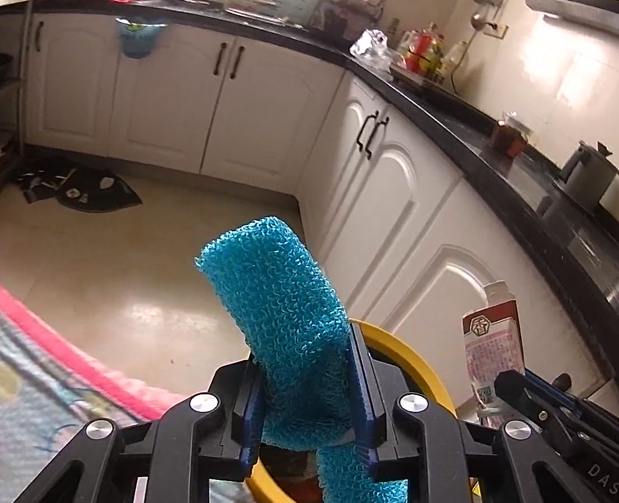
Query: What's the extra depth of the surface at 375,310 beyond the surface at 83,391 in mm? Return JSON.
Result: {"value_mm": 515}
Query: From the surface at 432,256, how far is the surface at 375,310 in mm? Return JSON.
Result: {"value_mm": 199}
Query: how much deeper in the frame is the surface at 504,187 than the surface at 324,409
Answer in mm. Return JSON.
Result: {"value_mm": 297}
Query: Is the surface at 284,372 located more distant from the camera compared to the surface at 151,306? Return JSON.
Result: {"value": false}
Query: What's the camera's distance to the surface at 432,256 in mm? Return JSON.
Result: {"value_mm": 571}
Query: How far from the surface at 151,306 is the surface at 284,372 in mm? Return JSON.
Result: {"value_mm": 966}
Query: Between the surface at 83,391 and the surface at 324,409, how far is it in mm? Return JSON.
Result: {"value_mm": 206}
